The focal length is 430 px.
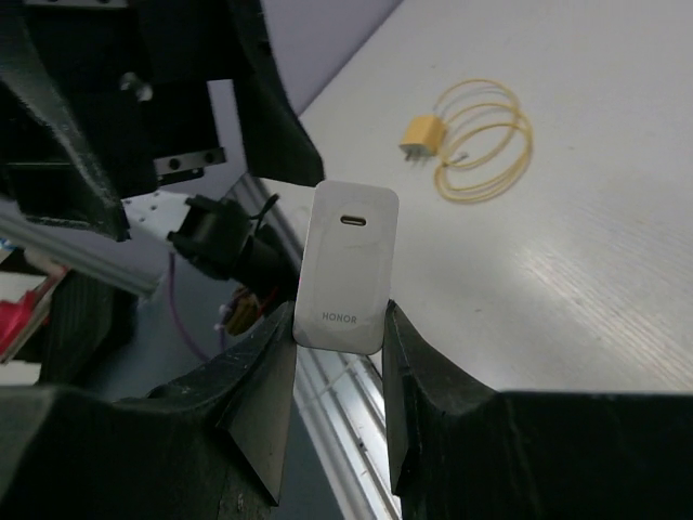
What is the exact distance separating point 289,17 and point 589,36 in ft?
1.542

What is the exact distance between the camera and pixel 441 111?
550mm

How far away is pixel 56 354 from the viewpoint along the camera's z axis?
925mm

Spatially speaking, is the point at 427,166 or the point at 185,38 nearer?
the point at 185,38

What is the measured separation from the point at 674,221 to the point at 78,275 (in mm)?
1216

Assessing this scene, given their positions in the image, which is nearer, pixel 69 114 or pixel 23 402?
pixel 23 402

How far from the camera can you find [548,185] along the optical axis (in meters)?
0.401

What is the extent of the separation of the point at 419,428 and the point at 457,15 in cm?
70.1

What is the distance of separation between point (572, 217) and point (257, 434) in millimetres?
358

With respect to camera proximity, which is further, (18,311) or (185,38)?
(18,311)

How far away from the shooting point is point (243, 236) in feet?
1.684

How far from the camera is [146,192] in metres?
0.215

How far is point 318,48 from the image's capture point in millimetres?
752

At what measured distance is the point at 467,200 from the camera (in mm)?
453

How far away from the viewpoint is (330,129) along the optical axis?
704 millimetres

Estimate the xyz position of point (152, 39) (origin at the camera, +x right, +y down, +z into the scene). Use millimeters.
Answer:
(-97, -105, 201)

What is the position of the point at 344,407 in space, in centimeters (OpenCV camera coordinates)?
(-1.0, 15.0, 42.6)
